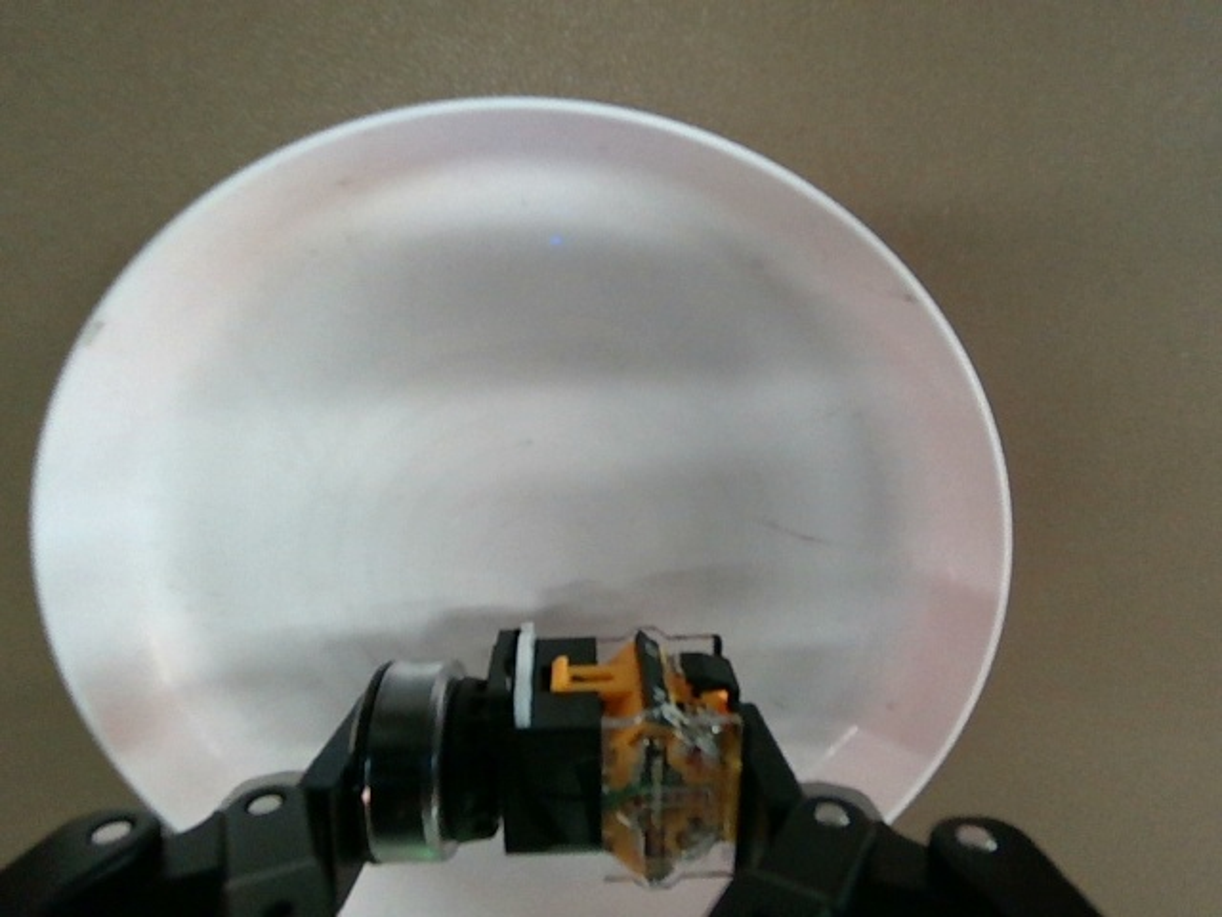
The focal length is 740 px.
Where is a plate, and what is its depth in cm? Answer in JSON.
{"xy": [478, 367], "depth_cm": 14.2}
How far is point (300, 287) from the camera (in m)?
0.134
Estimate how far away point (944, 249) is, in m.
0.141
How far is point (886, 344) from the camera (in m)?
0.135
